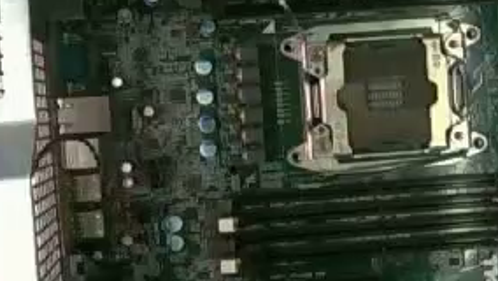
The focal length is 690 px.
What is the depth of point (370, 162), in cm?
35.4
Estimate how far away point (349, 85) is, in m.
0.352
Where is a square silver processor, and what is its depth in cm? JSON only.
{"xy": [384, 92], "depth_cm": 35.3}
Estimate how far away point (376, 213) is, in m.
0.355
